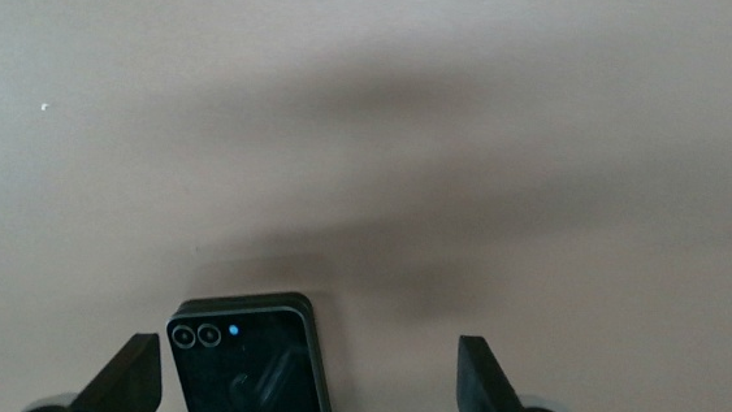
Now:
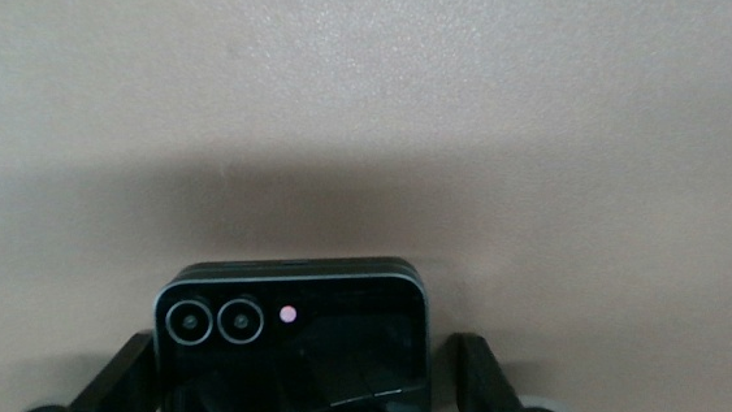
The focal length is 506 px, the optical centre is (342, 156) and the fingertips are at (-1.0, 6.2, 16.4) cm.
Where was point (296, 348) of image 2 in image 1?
[241, 346]
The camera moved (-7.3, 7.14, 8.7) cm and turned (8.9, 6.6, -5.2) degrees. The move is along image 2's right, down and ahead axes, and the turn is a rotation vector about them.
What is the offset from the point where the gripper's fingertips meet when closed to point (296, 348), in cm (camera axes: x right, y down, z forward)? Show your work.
Match in image 1: (241, 346)
Lens distortion: small
With the camera's turn undone = (241, 346) rotated by (-8.9, -6.6, 5.2) degrees = (146, 436)
Parallax in x = 146 - 296 = -150 px
Pixels from centre = 146 - 342 = -196 px
Depth = (focal length × move right - pixels from centre × move ahead) / parallax = (506 × (-7.3) - (-196) × 8.7) / (-150) = (-3693.8 - (-1705.2)) / (-150) = -1988.6 / (-150) = 13.3 cm
Right of the camera = (x - centre x) × depth / focal length = (296 - 342) × 13.3 / 506 = -1.2 cm
Down from the camera = (y - centre y) × depth / focal length = (348 - 156) × 13.3 / 506 = 5.0 cm
Offset = (right, down, depth) - fingertips = (-1.2, 5.0, 13.3) - (-1.0, 6.2, 16.4) = (-0.2, -1.2, -3.1) cm
Would the fingertips close on that exact spot? maybe
